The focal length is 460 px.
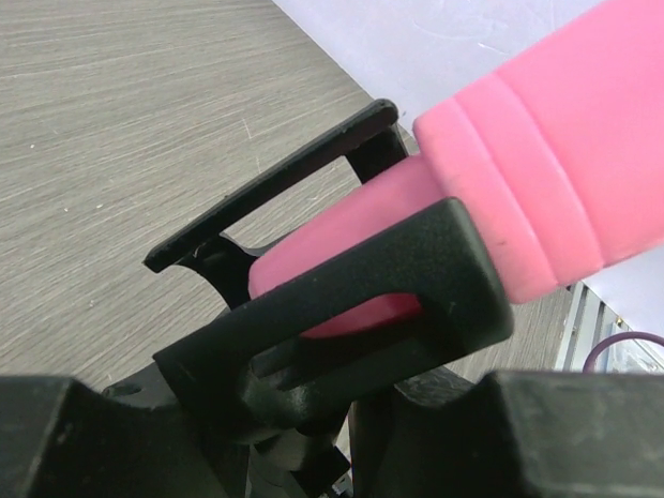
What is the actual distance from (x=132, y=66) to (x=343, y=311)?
425 mm

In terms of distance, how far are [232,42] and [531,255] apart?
53.1cm

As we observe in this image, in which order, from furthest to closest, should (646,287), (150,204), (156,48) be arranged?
(646,287), (156,48), (150,204)

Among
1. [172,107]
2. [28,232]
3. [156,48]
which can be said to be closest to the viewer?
[28,232]

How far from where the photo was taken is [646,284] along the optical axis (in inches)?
23.42

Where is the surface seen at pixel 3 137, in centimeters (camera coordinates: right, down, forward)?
(-22.6, -7.7, 30.3)

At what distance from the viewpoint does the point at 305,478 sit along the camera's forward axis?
4.43 inches

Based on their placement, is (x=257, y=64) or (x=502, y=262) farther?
(x=257, y=64)

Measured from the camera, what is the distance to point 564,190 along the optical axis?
0.214 ft

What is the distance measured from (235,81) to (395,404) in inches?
18.42

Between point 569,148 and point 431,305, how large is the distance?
0.029 m

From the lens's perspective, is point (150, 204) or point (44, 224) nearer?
point (44, 224)

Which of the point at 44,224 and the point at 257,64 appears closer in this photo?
the point at 44,224

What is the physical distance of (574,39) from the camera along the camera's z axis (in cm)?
6.8

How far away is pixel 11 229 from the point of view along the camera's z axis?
0.272 meters

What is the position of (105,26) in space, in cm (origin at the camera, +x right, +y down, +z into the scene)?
(-21.3, -21.0, 42.1)

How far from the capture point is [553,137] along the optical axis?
6.5 centimetres

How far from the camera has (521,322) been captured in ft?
1.653

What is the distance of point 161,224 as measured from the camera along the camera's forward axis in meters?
0.333

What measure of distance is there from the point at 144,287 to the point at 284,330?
0.842 ft

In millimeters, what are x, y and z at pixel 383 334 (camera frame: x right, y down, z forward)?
(8, 13, 72)

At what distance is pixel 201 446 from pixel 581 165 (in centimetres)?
7.1

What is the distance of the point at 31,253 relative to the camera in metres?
0.271
